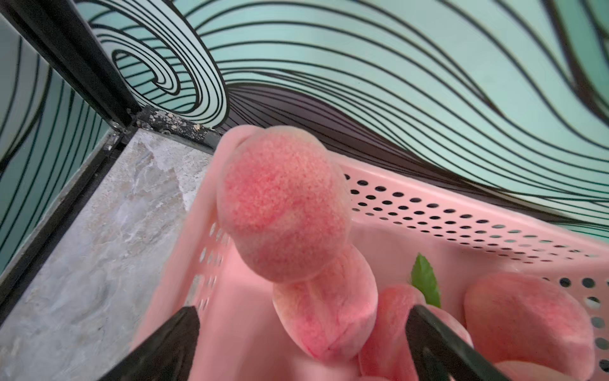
Which is closer to the gripper's jaws: the peach seen at (324,307), or the green leaf?
[a] the green leaf [b] the peach
[b] the peach
how far forward along the tool axis is the pink basket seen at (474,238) relative to the finger tips
[a] 98 millimetres [b] 190 millimetres
[a] 98 millimetres
My fingers vs the pink basket: how far apart, left to right?
[a] left by 164 millimetres [b] right by 164 millimetres
[b] right by 164 millimetres
